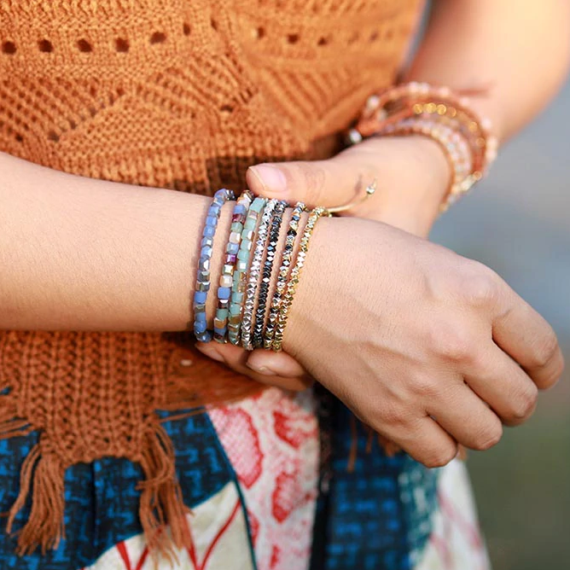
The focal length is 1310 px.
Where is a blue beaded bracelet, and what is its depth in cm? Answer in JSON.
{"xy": [206, 264], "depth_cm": 49.8}
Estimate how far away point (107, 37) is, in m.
0.525
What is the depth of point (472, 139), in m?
0.623
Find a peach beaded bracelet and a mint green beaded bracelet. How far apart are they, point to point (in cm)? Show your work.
Peach beaded bracelet: at (435, 126), depth ~ 61.3 cm
Mint green beaded bracelet: at (242, 270), depth ~ 50.0 cm
Difference across the image ~ 11.0 cm
Depth difference = 61.3 - 50.0 = 11.3 cm
Total distance = sqrt(difference across the image**2 + depth difference**2) = sqrt(11.0**2 + 11.3**2) = 15.8 cm
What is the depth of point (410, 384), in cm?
51.3
